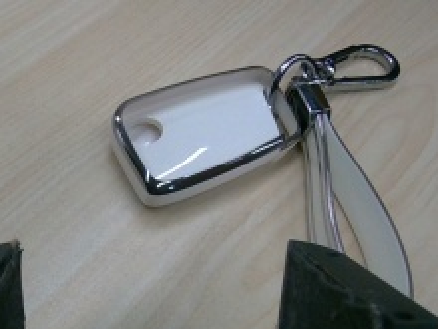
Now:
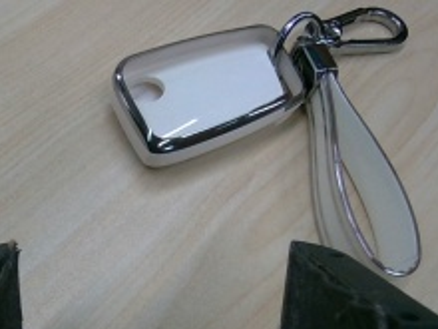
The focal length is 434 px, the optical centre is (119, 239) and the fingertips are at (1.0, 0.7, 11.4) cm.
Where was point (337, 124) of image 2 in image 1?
[330, 161]
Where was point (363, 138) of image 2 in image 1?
[354, 174]
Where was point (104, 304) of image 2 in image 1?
out of view
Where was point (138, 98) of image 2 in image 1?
[137, 139]
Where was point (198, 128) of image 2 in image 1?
[195, 170]
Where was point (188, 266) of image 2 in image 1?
[187, 304]
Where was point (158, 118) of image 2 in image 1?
[156, 159]
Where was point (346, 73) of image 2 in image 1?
[341, 110]
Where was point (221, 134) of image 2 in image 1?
[218, 175]
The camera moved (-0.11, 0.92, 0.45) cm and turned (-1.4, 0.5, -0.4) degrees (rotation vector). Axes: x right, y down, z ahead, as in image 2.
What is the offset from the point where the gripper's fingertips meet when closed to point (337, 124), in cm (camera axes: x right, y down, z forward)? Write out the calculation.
Same point in image 1: (330, 161)
Lens distortion: small
Without the rotation = (330, 161) rotated by (1.4, -0.5, 0.4) degrees = (327, 152)
Shift in y = 152 - 124 = 28 px
Pixels from centre = 152 - 239 = -87 px
Depth = (focal length * move down - pixels from centre * move ahead) / shift = (434 * 0.92 - (-87) * 0.45) / 28 = (399.28 - (-39.15)) / 28 = 438.43 / 28 = 15.7 cm
Right of the camera = (x - centre x) * depth / focal length = (337 - 119) * 15.7 / 434 = 7.9 cm
Down from the camera = (y - centre y) * depth / focal length = (124 - 239) * 15.7 / 434 = -4.2 cm
From the fingertips = (right, down, depth) - fingertips = (7.9, -4.2, 15.7) - (1.0, 0.7, 11.4) = (6.9, -4.9, 4.3) cm
Would the fingertips close on that exact spot? no
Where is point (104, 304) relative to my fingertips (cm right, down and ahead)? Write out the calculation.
Same point in image 1: out of view, so can't triangulate
Depth ≈ 12.7 cm
Right of the camera = (x - centre x) * depth / focal length = (104 - 119) * 12.7 / 434 = -0.4 cm
Down from the camera = (y - centre y) * depth / focal length = (304 - 239) * 12.7 / 434 = 1.9 cm
From the fingertips = (right, down, depth) - fingertips = (-0.4, 1.9, 12.7) - (1.0, 0.7, 11.4) = (-1.4, 1.2, 1.3) cm
Would the fingertips close on that exact spot? maybe
